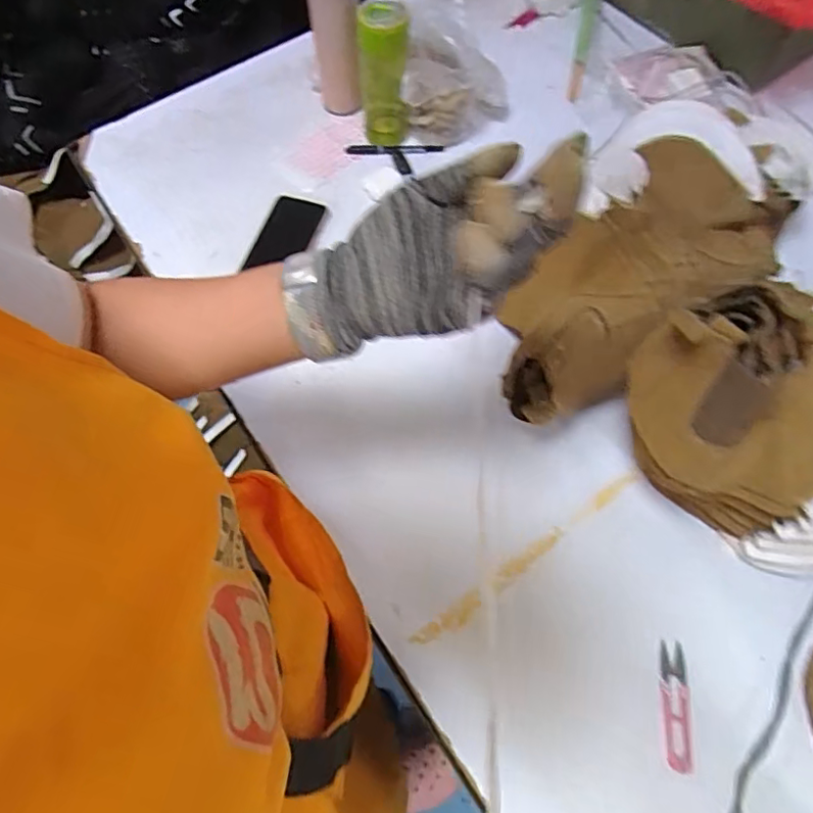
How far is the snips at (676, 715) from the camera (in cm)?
53.6
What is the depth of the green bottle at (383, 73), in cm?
78.7
